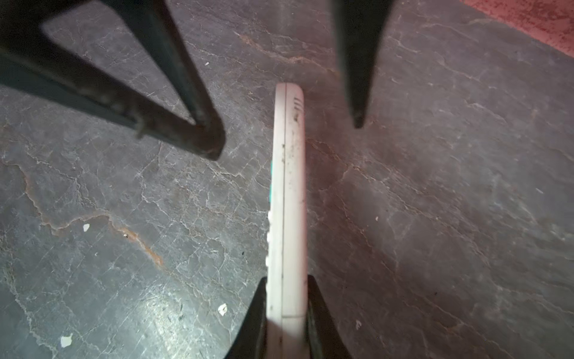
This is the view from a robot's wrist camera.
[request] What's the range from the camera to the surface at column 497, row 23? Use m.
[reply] Roughly 0.289 m.
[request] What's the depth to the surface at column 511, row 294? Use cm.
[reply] It's roughly 15.9 cm from the lens.
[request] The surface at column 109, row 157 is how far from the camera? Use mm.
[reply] It's roughly 209 mm from the lens.
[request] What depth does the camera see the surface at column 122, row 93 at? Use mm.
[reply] Approximately 60 mm.
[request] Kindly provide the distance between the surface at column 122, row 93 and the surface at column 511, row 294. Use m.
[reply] Straight line: 0.272 m.
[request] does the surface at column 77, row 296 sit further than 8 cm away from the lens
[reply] Yep.
